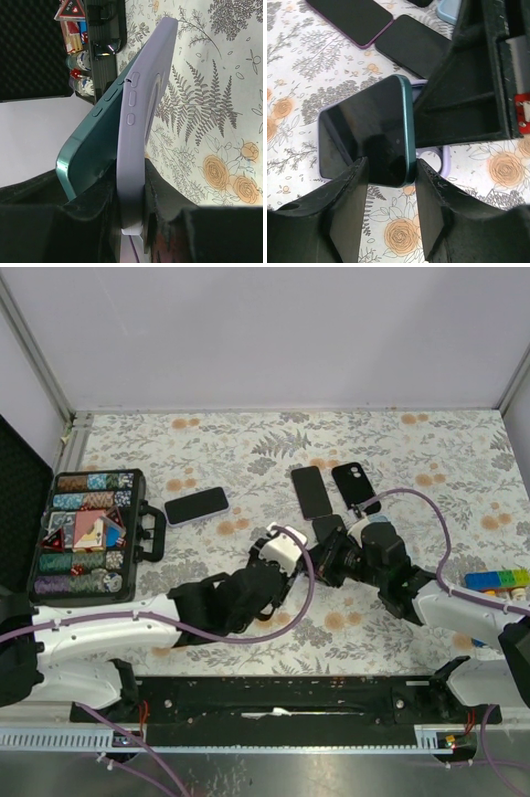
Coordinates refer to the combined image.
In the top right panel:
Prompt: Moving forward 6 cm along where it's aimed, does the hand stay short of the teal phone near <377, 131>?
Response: No.

